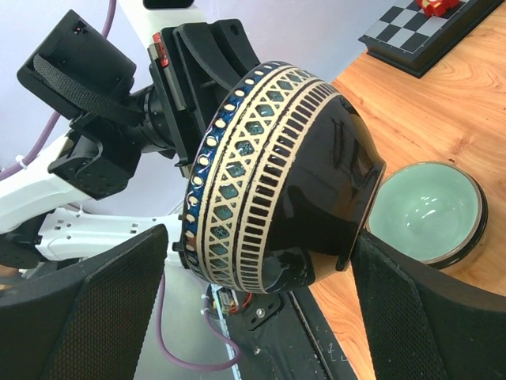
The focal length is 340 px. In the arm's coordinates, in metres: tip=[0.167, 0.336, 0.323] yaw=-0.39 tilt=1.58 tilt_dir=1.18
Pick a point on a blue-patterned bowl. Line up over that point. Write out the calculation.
Blue-patterned bowl: pixel (287, 173)
Where the gripper would land: (449, 371)
Offset right in the image ≈ 0.034 m (measured parallel to the ground, though from here the point appears left of the landing spot)
Offset up in the image ≈ -0.004 m
Image right, in the arm's axes = (cos(yaw), sin(yaw)) = (cos(-0.39), sin(-0.39)) = (0.925, -0.380)
Image up, in the arm's axes = (-sin(yaw), cos(yaw)) = (0.380, 0.925)
Move = offset right × image right + offset up × image up = 0.034 × (0.925, -0.380) + (-0.004) × (0.380, 0.925) = (0.030, -0.017) m
New position = tip + move = (0.167, 0.336) + (0.030, -0.017) = (0.197, 0.319) m
Distance to move = √(0.030² + (-0.017)²) = 0.034 m
Lined up before the move (within 0.02 m)? 0.034 ≥ 0.02, so no
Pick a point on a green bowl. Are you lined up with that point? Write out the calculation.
Green bowl: pixel (428, 214)
Where the gripper would land: (449, 371)
Offset right in the image ≈ 0.038 m (measured parallel to the ground, though from here the point appears left of the landing spot)
Offset up in the image ≈ 0.151 m
Image right, in the arm's axes = (cos(yaw), sin(yaw)) = (cos(-0.39), sin(-0.39)) = (0.925, -0.380)
Image up, in the arm's axes = (-sin(yaw), cos(yaw)) = (0.380, 0.925)
Move = offset right × image right + offset up × image up = 0.038 × (0.925, -0.380) + 0.151 × (0.380, 0.925) = (0.093, 0.125) m
New position = tip + move = (0.167, 0.336) + (0.093, 0.125) = (0.260, 0.461) m
Distance to move = √(0.093² + 0.125²) = 0.156 m
Lined up (within 0.02 m)? 0.156 ≥ 0.02, so no
